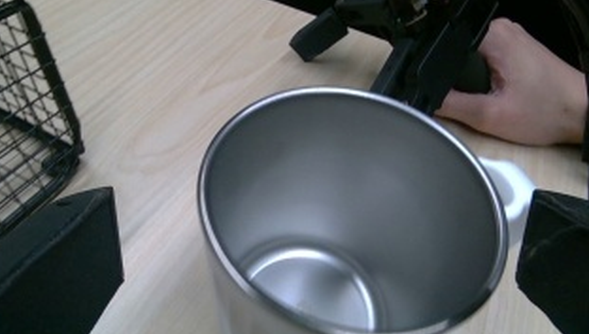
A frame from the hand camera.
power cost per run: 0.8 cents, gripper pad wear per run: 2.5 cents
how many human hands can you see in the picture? there's one hand in view.
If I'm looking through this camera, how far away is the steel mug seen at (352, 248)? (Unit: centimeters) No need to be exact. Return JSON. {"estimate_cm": 19}
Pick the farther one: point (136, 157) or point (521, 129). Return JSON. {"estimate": "point (521, 129)"}
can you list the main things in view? metal cup, black wire basket, a person's hand, black gripper parts, table
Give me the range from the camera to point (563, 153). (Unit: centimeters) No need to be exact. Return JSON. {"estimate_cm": 29}
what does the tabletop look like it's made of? light wood
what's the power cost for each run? the power cost is 0.8 cents per run.
